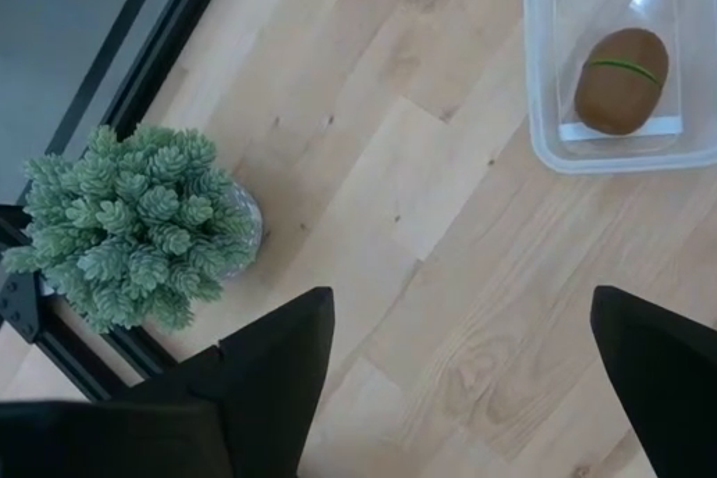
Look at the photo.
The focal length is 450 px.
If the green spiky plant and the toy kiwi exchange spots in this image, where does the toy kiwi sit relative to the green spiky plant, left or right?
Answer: left
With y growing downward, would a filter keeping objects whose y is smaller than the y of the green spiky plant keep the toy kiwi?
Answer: yes
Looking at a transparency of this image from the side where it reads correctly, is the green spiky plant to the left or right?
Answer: left
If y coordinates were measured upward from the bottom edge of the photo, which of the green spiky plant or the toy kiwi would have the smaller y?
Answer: the green spiky plant
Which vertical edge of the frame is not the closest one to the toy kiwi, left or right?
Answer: left
